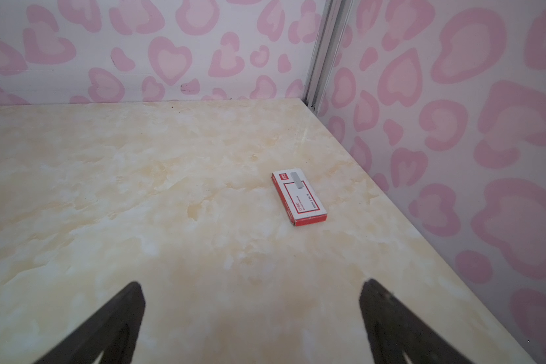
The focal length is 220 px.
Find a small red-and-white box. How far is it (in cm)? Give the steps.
Location: (305, 210)
Edge pixels: (287, 169), (311, 223)
Size in the image = √((311 − 287)² + (223 − 169)²) = 59 px
Physical size ≈ 7.0 cm
Distance from the camera = focal length × physical size ÷ size in the image = 220 × 7.0 ÷ 59 = 26.1 cm
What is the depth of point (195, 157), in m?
0.30
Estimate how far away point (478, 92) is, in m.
0.24
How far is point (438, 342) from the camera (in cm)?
6.2
